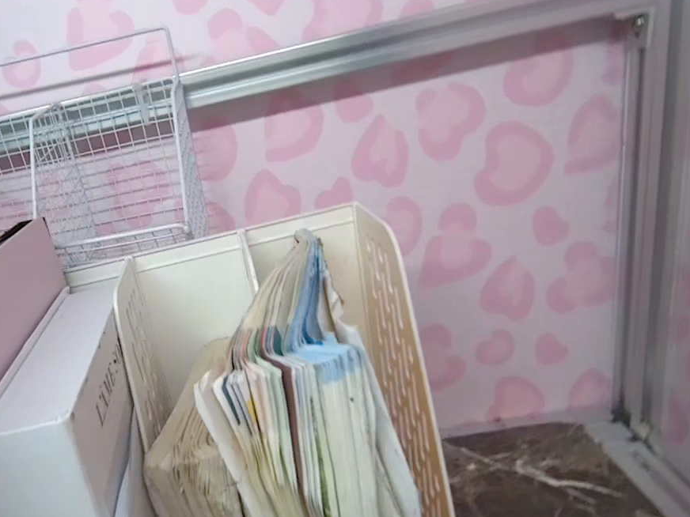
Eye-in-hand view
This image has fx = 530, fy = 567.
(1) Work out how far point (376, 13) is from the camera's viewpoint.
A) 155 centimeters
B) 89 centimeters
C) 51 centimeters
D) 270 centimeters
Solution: C
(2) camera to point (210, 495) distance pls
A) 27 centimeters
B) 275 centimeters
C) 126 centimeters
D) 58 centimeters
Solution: A
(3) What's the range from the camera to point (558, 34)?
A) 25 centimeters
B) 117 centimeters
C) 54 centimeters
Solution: C
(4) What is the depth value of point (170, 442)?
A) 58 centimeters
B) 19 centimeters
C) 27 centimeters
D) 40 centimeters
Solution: C
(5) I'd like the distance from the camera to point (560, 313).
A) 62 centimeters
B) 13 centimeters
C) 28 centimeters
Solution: A
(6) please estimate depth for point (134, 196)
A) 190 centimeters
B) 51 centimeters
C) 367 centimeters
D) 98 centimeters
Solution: B
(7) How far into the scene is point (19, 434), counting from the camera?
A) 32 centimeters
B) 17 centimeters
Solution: B
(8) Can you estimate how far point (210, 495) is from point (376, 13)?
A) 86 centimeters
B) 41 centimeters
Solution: B
